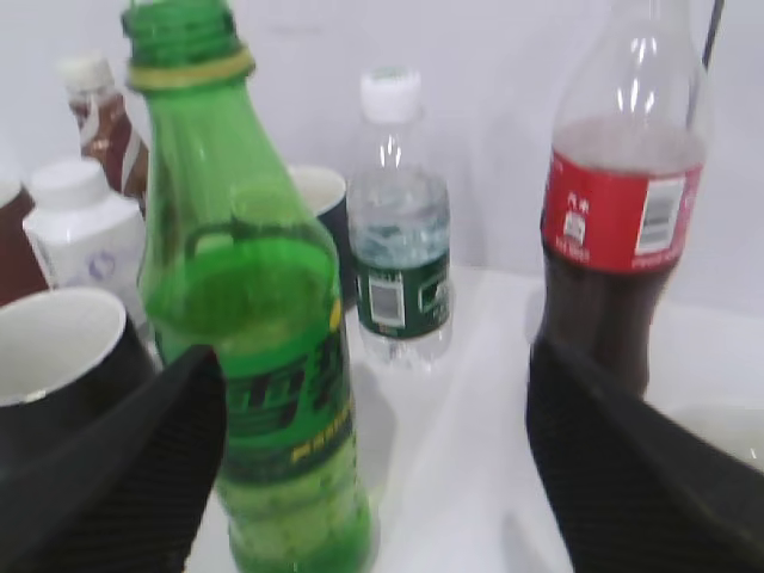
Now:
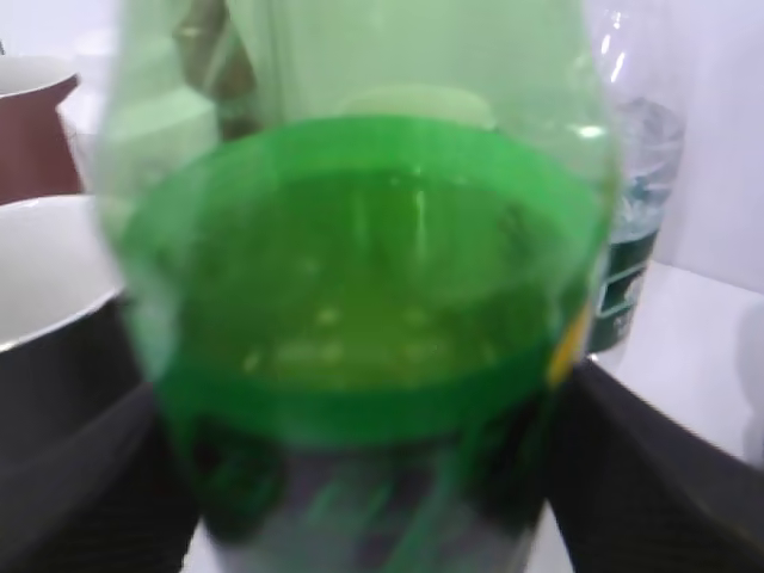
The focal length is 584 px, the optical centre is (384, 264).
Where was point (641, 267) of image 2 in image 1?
[441, 276]
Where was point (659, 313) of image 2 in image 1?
[476, 302]
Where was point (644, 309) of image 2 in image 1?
[467, 301]
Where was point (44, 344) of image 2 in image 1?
[84, 382]
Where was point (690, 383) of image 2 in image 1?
[493, 343]
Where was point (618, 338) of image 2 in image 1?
[441, 323]
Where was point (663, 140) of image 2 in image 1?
[431, 203]
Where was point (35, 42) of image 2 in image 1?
out of view
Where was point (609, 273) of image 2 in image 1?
[420, 283]
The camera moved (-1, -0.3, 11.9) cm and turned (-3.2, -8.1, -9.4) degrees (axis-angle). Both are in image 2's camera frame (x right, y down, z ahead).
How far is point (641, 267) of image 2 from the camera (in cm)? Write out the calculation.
Same point in image 1: (441, 276)
Lens distortion: small
Without the rotation = (441, 276) rotated by (3.2, 8.1, 9.4) degrees = (526, 260)
Shift in x = 526 - 641 = -115 px
Pixels from centre = 526 - 384 = 142 px
Depth = (focal length * move right - pixels from centre * move ahead) / shift = (584 * (-1) - 142 * 11.9) / (-115) = (-584 - 1689.8) / (-115) = -2273.8 / (-115) = 19.8 cm
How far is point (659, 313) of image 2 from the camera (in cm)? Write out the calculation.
Same point in image 1: (476, 302)
Lens distortion: small
Without the rotation = (476, 302) rotated by (3.2, 8.1, 9.4) degrees = (557, 292)
Shift in x = 557 - 659 = -102 px
Pixels from centre = 557 - 384 = 173 px
Depth = (focal length * move right - pixels from centre * move ahead) / shift = (584 * (-1) - 173 * 11.9) / (-102) = (-584 - 2058.7) / (-102) = -2642.7 / (-102) = 25.9 cm
